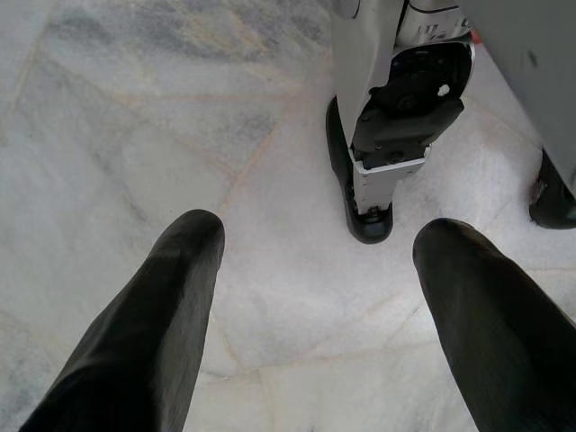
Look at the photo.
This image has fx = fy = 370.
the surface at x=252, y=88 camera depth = 48 cm
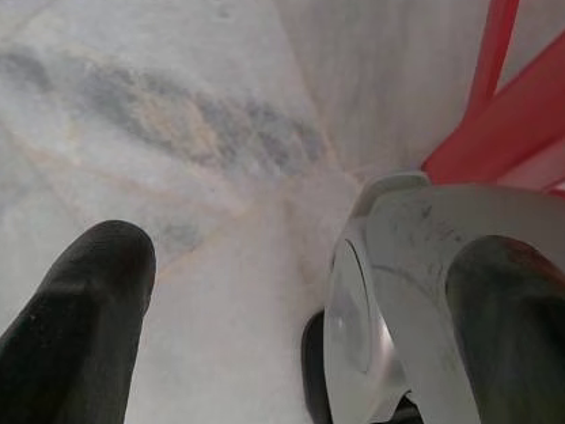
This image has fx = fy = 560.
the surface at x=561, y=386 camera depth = 7 cm
